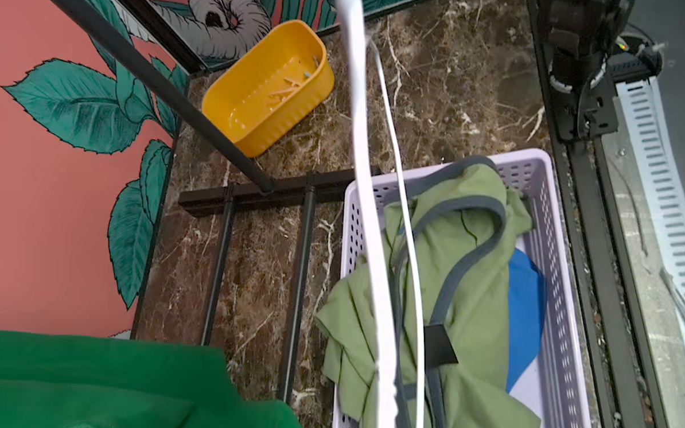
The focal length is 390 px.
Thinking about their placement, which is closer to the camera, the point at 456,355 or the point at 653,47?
the point at 456,355

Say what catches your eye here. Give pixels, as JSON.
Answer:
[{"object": "white hanger", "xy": [358, 94]}]

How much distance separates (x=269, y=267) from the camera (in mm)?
636

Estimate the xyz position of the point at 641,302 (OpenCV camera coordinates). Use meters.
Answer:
(0.337, 0.094, 0.400)

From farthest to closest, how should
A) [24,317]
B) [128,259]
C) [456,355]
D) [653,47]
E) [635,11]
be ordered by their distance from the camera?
[128,259] → [24,317] → [635,11] → [653,47] → [456,355]

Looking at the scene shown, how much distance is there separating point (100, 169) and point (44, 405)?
1.795 ft

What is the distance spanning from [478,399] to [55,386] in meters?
0.36

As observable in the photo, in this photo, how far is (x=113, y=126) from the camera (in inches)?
31.25

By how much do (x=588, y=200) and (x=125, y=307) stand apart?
0.78 metres

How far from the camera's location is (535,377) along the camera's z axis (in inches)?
16.19

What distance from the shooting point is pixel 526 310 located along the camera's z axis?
41.9 centimetres

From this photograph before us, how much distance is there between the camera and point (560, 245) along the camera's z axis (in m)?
0.38

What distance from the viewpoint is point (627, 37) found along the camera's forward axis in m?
0.53

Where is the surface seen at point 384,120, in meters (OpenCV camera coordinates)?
(0.072, -0.144, 0.658)

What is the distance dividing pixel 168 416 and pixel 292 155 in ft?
1.50

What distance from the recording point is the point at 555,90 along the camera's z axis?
1.726 feet

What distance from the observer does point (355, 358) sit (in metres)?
0.41

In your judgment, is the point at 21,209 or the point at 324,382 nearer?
the point at 324,382
